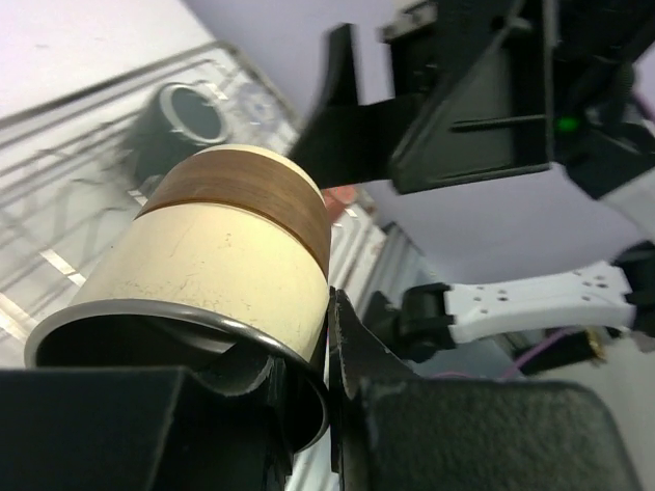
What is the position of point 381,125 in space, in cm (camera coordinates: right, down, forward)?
(3.5, -7.8, 26.2)

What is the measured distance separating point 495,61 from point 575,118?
0.420 feet

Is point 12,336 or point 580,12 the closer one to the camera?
point 580,12

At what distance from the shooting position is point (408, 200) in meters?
0.79

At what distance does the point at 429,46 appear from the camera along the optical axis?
234mm

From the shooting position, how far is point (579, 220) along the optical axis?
703 millimetres

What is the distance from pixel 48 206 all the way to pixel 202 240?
14.52 inches

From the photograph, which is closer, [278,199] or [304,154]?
[278,199]

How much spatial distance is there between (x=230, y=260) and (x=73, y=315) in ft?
0.12

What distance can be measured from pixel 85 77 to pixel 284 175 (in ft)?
1.52

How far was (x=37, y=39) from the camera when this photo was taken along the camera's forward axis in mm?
453

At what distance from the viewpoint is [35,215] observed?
14.80 inches

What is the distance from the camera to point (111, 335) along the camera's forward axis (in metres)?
0.13

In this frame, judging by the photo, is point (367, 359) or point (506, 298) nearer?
point (367, 359)

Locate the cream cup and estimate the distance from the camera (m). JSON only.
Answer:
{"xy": [215, 266], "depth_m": 0.098}

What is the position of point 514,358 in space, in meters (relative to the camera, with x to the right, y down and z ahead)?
(0.437, 0.265, 0.931)

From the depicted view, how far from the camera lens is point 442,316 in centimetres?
50.5

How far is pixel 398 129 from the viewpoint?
0.818 feet

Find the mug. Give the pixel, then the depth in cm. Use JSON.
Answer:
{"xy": [185, 121], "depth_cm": 39.4}
